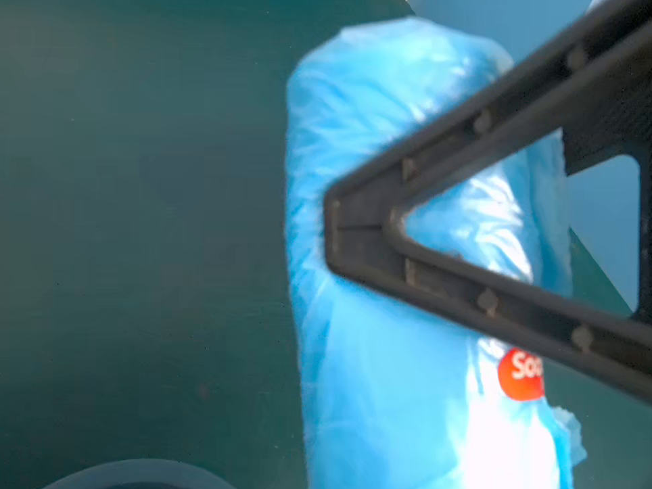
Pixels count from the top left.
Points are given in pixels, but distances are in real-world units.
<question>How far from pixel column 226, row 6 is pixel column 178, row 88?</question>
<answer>A string stretched from pixel column 178, row 88 to pixel column 226, row 6 would measure 124 mm.</answer>
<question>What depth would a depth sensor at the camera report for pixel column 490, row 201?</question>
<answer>The distance between the lens and pixel column 490, row 201 is 75 mm.</answer>
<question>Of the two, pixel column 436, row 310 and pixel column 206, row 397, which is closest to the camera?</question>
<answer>Between pixel column 206, row 397 and pixel column 436, row 310, the nearer to the camera turns out to be pixel column 436, row 310.</answer>
